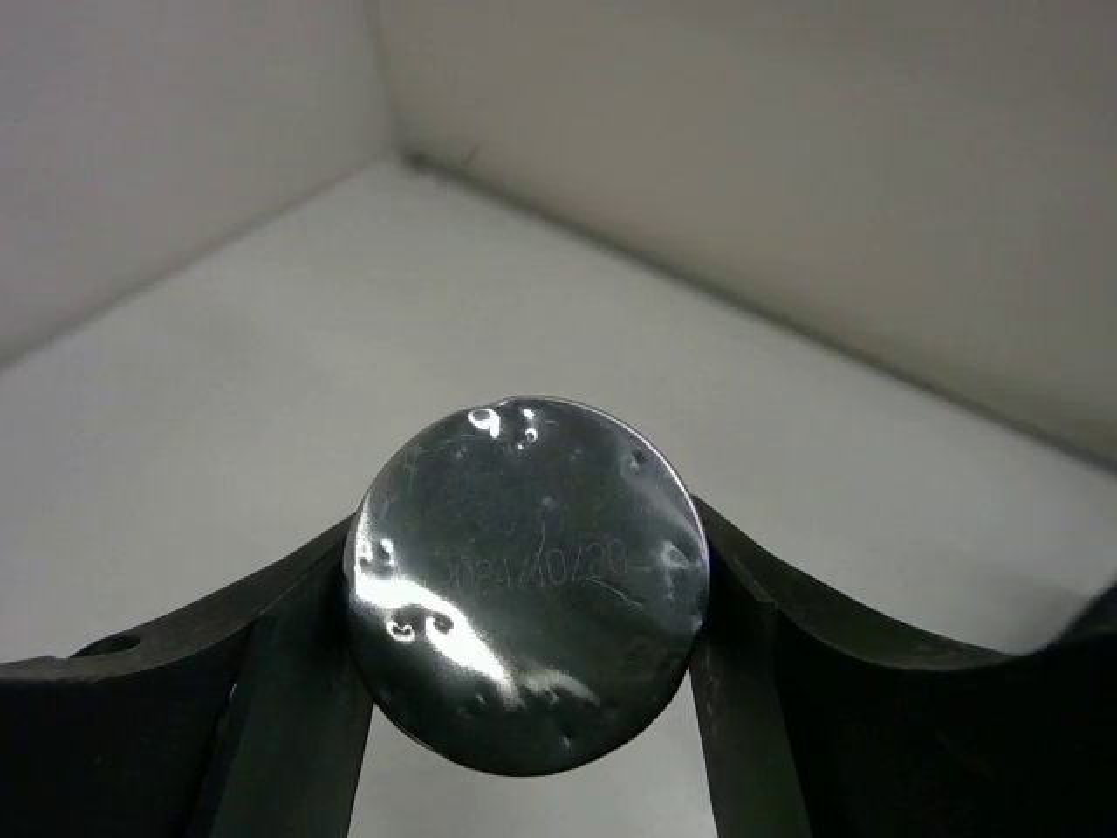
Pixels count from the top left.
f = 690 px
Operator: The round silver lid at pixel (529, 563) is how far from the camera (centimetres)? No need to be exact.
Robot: Around 10 centimetres.
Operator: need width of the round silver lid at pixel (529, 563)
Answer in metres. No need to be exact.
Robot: Approximately 0.05 metres.
